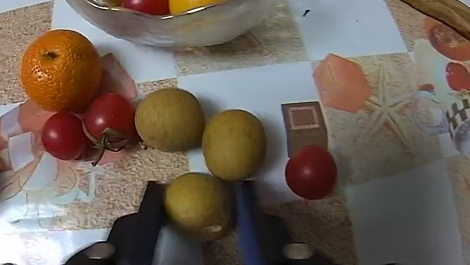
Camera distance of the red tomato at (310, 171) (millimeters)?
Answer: 115 mm.
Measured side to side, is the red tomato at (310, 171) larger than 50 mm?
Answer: No.
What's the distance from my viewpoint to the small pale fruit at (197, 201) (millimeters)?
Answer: 106 mm.
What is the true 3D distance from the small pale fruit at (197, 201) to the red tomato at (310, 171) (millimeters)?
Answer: 44 mm.
